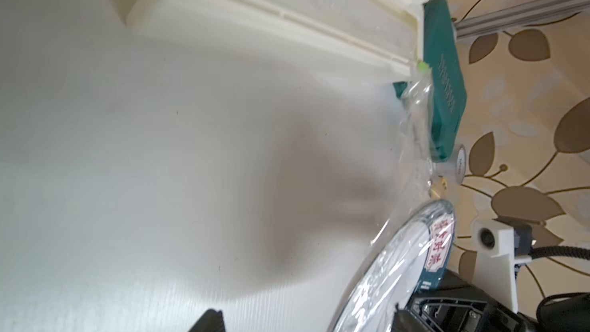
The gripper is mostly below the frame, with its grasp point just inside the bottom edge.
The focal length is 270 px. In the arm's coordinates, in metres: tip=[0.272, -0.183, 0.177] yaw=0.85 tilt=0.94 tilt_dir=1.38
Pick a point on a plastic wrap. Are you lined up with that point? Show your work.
Plastic wrap: pixel (404, 267)
Spot straight below the gripper: (144, 237)
Gap right in the image ≈ 0.144 m
Gap up in the image ≈ -0.029 m
Image right, in the arm's axes = (cos(yaw), sin(yaw)) = (cos(0.85), sin(0.85)) = (0.660, 0.751)
Image up, in the arm's axes = (-sin(yaw), cos(yaw)) = (-0.751, 0.660)
Move = gap right · image right + gap up · image up = 0.144 · (0.660, 0.751) + (-0.029) · (-0.751, 0.660) = (0.117, 0.089) m
Goal = tip + move = (0.272, -0.183) + (0.117, 0.089) = (0.389, -0.094) m
Length of the move = √(0.117² + 0.089²) = 0.147 m
Lined up (within 0.02 m)? 0.147 ≥ 0.02, so no
